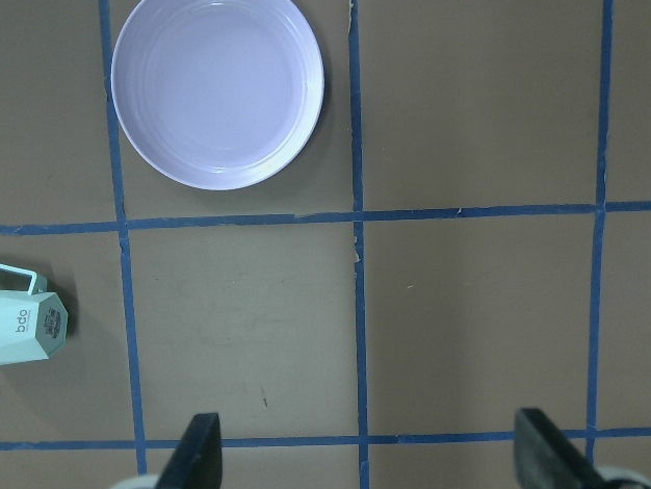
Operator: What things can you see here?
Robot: I can see a round white dish, a pale mint object with a handle, a tan surface with a blue tape grid, and dark gripper fingers.
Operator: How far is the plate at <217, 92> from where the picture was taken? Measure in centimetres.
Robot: I'd estimate 47.3 cm.
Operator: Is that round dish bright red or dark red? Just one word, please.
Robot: White
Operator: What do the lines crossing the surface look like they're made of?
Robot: Strips of adhesive tape
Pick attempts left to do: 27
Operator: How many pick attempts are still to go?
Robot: There are 27 pick attempts left to do.
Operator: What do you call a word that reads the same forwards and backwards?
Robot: A word that reads the same both ways is called a palindrome.
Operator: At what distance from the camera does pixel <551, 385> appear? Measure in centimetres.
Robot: Roughly 50.0 cm.
